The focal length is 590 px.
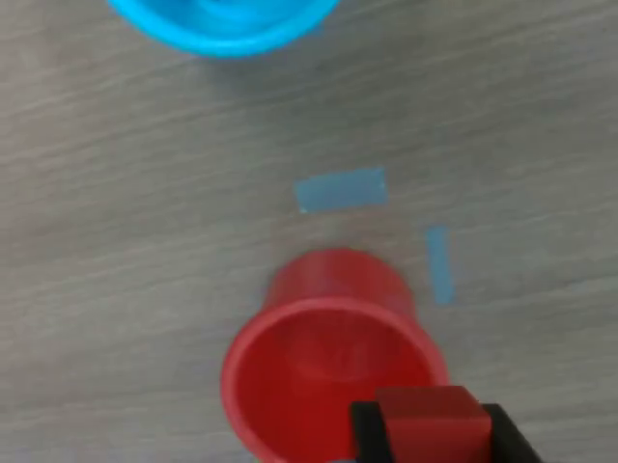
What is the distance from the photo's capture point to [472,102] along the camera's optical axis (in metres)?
0.270

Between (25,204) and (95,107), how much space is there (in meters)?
0.066

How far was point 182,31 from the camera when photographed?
200 mm

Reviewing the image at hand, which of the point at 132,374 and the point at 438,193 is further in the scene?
the point at 132,374

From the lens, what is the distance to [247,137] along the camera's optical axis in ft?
0.935

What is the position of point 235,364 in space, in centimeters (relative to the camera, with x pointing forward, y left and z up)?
(24.0, 3.0, -5.3)

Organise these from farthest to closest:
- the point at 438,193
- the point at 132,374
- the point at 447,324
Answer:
the point at 132,374 > the point at 447,324 > the point at 438,193

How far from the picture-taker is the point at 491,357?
1.040ft

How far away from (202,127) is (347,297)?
0.373 ft

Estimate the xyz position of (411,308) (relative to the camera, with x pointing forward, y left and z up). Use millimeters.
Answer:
(282, -50, -36)

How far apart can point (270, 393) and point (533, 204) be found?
15.7 cm

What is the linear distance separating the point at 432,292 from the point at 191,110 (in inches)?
5.97

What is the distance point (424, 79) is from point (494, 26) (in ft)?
0.118

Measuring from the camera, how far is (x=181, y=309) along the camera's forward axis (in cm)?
32.3

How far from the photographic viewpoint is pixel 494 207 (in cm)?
28.7

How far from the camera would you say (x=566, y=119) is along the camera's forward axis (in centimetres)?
27.0

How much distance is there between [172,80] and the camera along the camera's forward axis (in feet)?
0.912

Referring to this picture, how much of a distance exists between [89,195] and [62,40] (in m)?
0.075

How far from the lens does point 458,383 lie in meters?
0.325

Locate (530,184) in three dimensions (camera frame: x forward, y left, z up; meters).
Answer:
(0.282, -0.105, 0.023)

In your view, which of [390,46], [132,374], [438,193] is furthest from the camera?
[132,374]

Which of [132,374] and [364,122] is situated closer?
[364,122]
